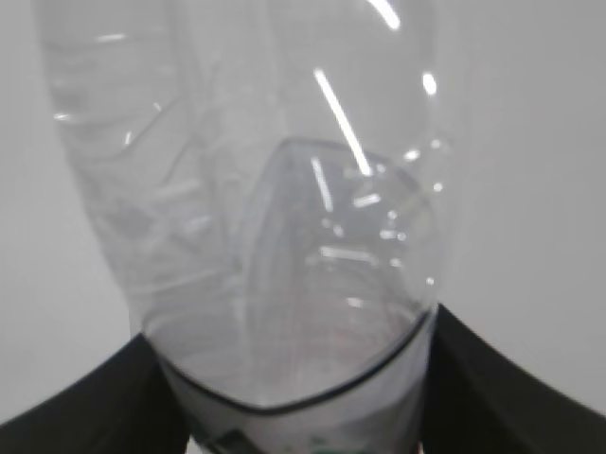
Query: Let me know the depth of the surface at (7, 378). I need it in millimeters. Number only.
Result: 313
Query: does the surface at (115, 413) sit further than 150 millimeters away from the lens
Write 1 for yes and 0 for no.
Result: 0
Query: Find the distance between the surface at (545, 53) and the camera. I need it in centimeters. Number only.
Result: 29.3
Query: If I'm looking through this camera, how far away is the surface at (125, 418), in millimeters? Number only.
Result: 68
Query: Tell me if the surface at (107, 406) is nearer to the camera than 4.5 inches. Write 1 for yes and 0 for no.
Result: 1
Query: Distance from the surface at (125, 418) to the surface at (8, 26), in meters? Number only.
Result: 0.371
